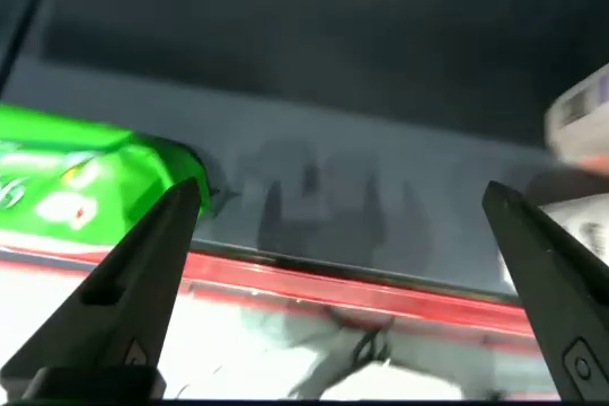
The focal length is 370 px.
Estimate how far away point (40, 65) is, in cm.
31.5
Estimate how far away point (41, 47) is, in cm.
31.9
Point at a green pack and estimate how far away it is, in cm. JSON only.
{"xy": [47, 185], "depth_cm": 19.0}
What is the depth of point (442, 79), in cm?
34.0
